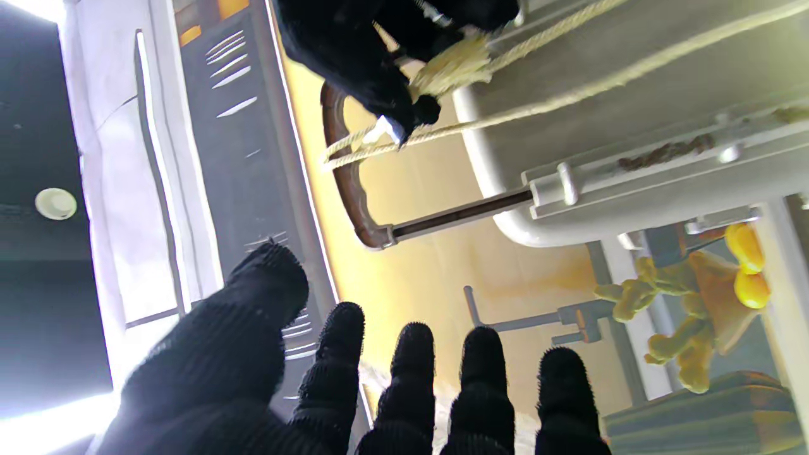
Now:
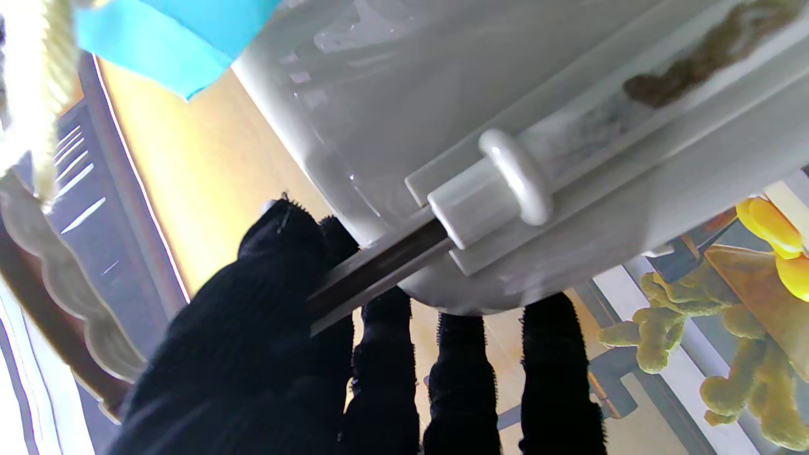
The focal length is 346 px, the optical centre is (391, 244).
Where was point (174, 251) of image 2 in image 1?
[305, 153]
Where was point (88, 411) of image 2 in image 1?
[220, 250]
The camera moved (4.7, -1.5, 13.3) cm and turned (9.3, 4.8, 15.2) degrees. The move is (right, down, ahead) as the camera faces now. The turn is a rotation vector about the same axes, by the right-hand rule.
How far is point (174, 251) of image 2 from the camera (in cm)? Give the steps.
Match in image 1: (305, 153)
Lens distortion: small
Without the rotation = (305, 153) rotated by (-9.3, -4.8, -15.2) degrees = (262, 238)
Parallax in x = 262 - 174 = 88 px
Pixels from centre = 262 - 391 = -129 px
Depth = (focal length · move right - pixels from centre · move ahead) / parallax = (346 · 4.7 - (-129) · 13.3) / 88 = (1626.2 - (-1715.7)) / 88 = 3341.9 / 88 = 38.0 cm
